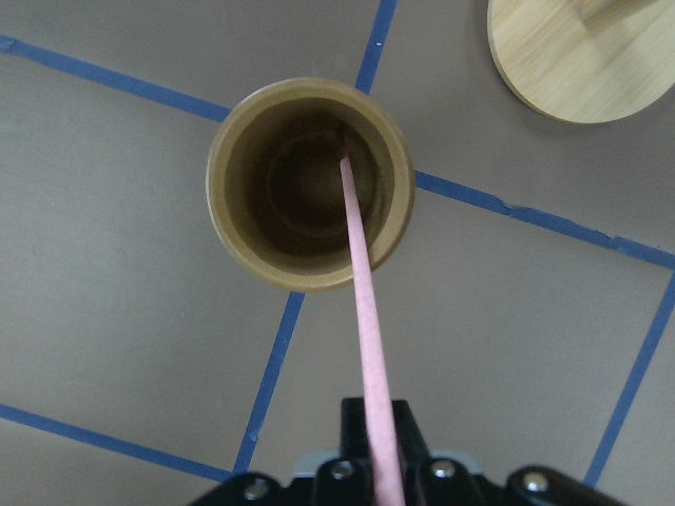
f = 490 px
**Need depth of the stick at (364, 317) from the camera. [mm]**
173 mm.

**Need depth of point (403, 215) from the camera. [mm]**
194 mm.

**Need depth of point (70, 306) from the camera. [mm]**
326 mm.

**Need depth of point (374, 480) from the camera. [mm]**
121 mm.

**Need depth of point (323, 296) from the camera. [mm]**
326 mm.

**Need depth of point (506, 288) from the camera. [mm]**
325 mm.

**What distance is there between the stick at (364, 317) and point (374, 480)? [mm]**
62 mm.

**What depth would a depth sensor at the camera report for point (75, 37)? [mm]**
301 mm.

